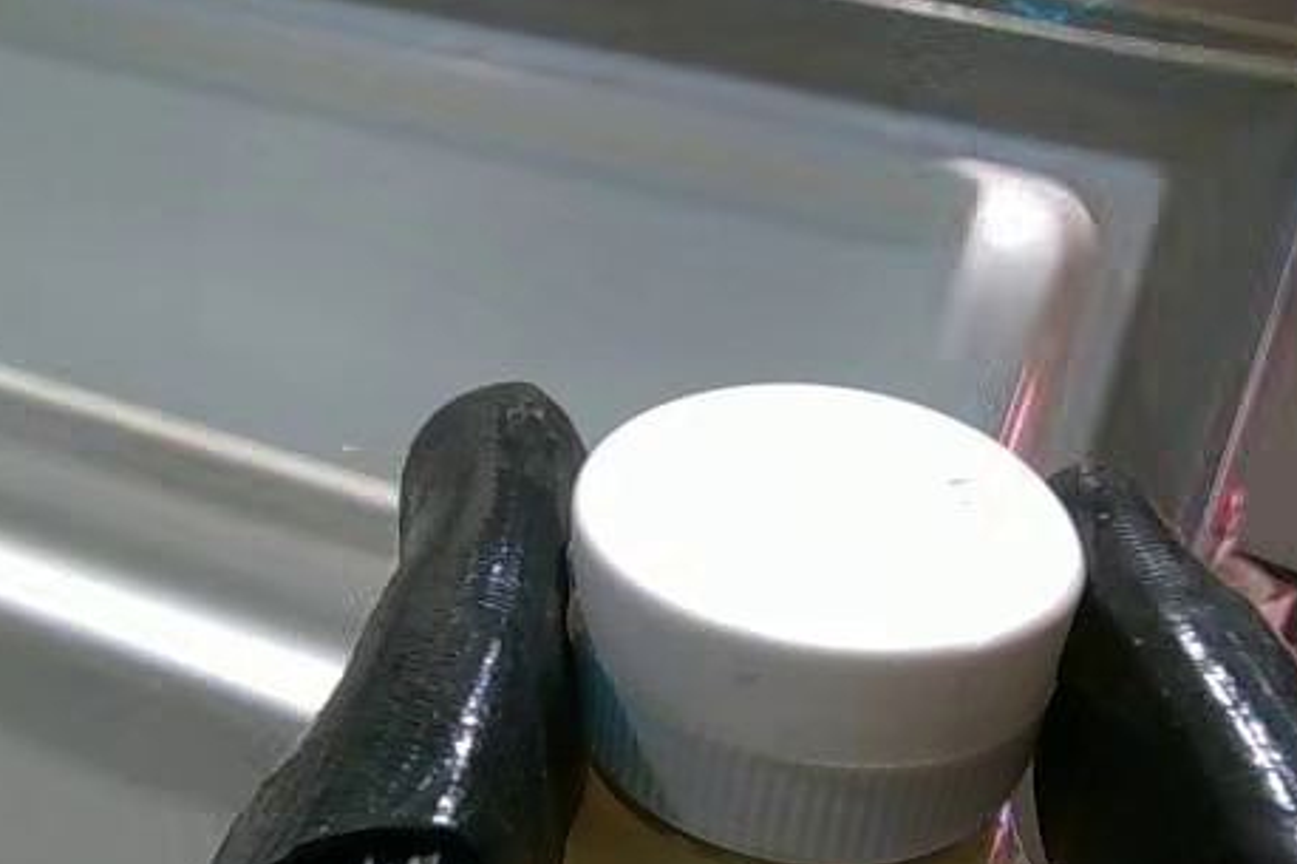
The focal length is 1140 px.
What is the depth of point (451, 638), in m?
0.066
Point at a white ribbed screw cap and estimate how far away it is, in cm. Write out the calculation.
Pixel: (828, 582)
Edge pixels: (581, 626), (1066, 626)
Span in the image = 1066 − 581 = 485 px
Actual span ≈ 3.1 cm
Distance from the camera = focal length × actual span ÷ span in the image = 1140 × 3.1 ÷ 485 = 7.3 cm
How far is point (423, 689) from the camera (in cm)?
6.2
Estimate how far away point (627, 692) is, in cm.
7.3
